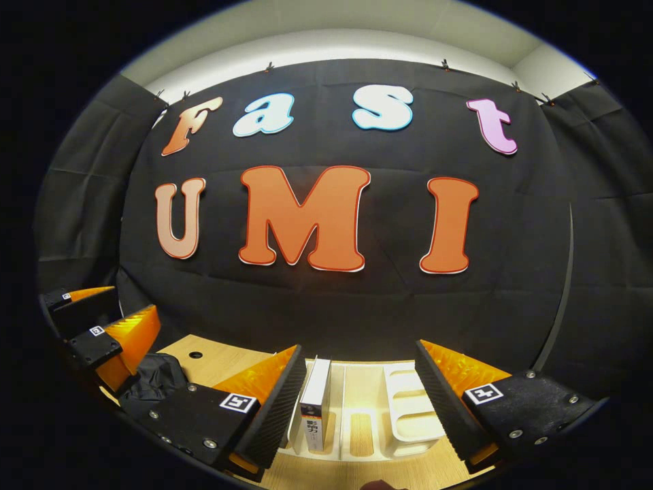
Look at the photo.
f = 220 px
Of the surface at (277, 324) and the surface at (290, 169), the lower depth value goes to the surface at (290, 169).
Along the camera's viewing axis, the table at pixel (220, 360) is 0.58 m out.
Looking through the camera, the surface at (486, 269) is about 0.52 m away.
The estimated distance from the table at pixel (220, 360) to the surface at (486, 269) is 0.92 m.
The surface at (316, 131) is at a depth of 0.54 m.
Measured from the camera, the farther of the surface at (325, 377) and the surface at (274, 107) is the surface at (274, 107).
Along the camera's viewing axis, the surface at (221, 124) is 0.58 m out.
The distance of the surface at (277, 324) from the surface at (316, 131) is about 0.66 m.
